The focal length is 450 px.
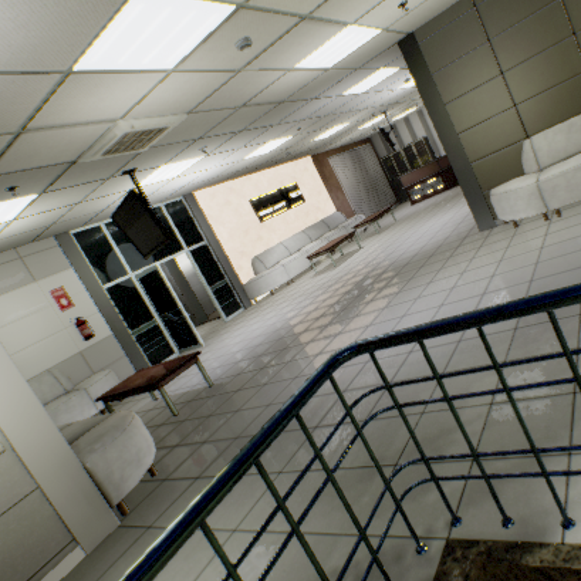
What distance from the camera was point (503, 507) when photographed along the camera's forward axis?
1986 millimetres

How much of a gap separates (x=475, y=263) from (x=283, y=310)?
4.59 m

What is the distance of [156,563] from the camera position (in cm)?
125

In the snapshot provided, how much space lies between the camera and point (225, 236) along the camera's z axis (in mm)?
12469

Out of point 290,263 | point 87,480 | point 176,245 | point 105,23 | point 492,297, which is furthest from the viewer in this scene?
point 290,263

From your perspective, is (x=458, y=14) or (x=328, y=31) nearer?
(x=328, y=31)

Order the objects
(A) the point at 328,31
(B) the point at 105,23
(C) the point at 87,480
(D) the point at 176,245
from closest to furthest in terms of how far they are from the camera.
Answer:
(B) the point at 105,23, (C) the point at 87,480, (A) the point at 328,31, (D) the point at 176,245

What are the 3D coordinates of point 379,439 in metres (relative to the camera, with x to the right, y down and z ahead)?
(0.62, 1.00, 3.06)

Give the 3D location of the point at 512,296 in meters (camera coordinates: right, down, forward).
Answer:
(2.13, 0.05, 4.09)

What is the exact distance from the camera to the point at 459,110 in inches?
261

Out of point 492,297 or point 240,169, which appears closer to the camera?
point 492,297

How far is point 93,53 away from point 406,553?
12.5 feet

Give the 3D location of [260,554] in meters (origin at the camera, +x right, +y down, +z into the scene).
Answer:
(-0.14, 1.47, 2.66)

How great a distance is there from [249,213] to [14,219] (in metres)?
6.92

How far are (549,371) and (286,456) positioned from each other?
2003 millimetres

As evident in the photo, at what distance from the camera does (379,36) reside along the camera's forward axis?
6.06 metres

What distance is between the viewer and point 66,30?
311cm

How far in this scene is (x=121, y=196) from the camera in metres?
8.80

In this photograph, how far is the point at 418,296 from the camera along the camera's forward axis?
5.63 metres

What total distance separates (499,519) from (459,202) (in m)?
10.8

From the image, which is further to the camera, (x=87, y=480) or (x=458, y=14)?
(x=458, y=14)

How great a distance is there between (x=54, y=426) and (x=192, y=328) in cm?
612

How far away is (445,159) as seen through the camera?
1529cm
